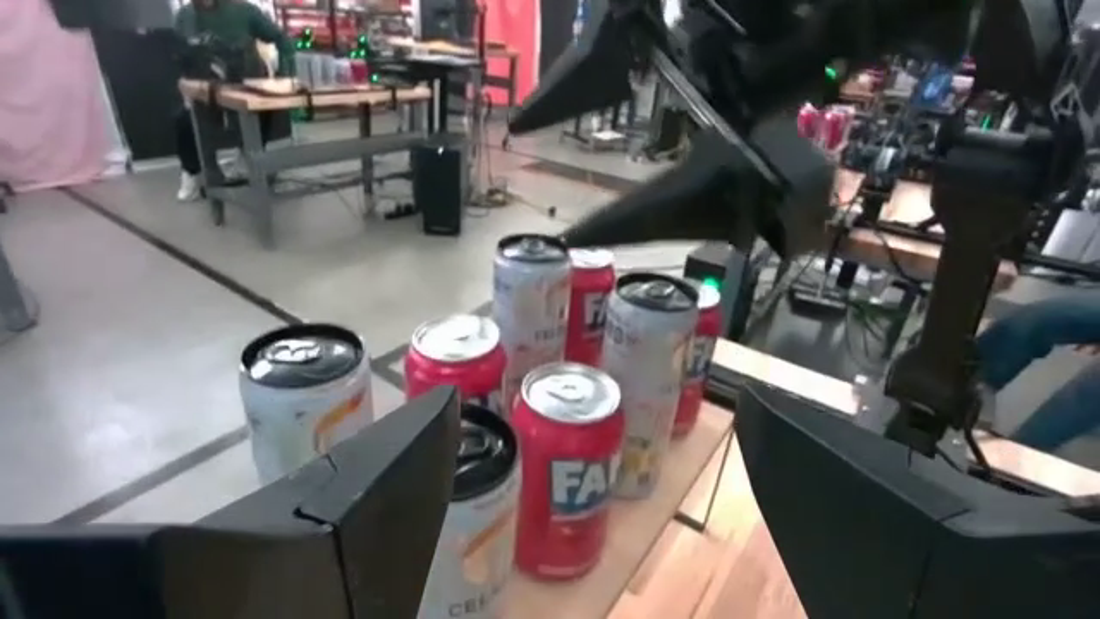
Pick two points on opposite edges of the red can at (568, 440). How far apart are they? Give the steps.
True size: about 12.9 cm
Edges: (568, 363), (568, 578)
Apparent size = 578 - 363 = 215 px
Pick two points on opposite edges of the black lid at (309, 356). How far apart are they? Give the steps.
True size: about 5.2 cm
Edges: (243, 356), (361, 356)
Apparent size = 361 - 243 = 118 px
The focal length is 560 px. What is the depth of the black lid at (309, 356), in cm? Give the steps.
Distance from the camera = focal length * true size / apparent size = 560 * 5.2 / 118 = 24.7 cm
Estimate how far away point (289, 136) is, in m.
3.438
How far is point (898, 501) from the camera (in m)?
0.064
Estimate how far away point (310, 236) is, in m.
3.483
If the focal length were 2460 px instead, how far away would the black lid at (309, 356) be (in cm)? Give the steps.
Distance from the camera = focal length * true size / apparent size = 2460 * 5.2 / 118 = 108.4 cm
